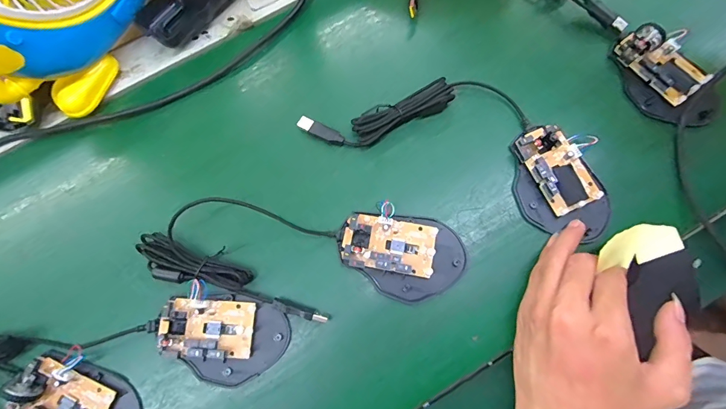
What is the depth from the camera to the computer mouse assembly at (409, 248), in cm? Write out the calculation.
Edge pixels: (339, 254), (467, 254)
True span parallel to the image plane ~ 11.0 cm
Span in the image = 467 - 339 = 128 px
Focal length ~ 370 px
Distance from the camera = focal length * true span / span in the image = 370 * 11.0 / 128 = 31.8 cm
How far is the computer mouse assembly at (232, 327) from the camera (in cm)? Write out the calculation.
Edge pixels: (160, 312), (281, 356)
True span parallel to the image plane ~ 10.7 cm
Span in the image = sqrt((281 - 160)**2 + (356 - 312)**2) = 129 px
Distance from the camera = focal length * true span / span in the image = 370 * 10.7 / 129 = 30.7 cm
